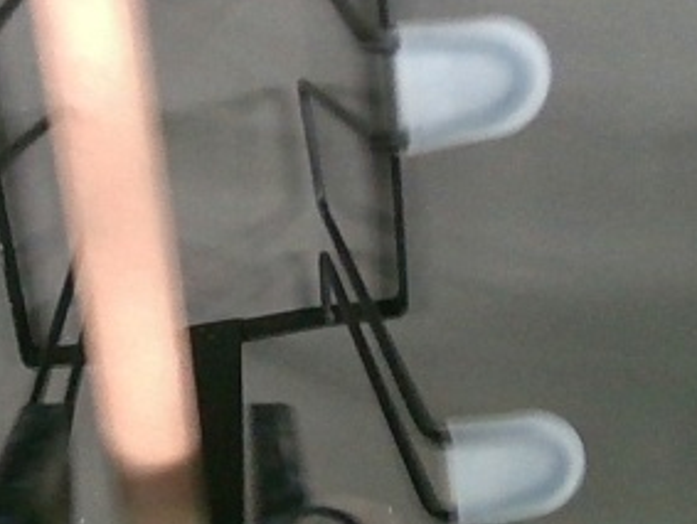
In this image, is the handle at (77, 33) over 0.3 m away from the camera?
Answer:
no
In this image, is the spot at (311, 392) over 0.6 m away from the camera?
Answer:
no
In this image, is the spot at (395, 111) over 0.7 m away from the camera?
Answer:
no
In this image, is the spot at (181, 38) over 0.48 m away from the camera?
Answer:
no
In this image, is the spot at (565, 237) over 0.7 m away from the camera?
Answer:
no
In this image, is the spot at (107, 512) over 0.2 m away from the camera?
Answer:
yes
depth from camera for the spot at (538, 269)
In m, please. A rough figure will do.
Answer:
0.34 m
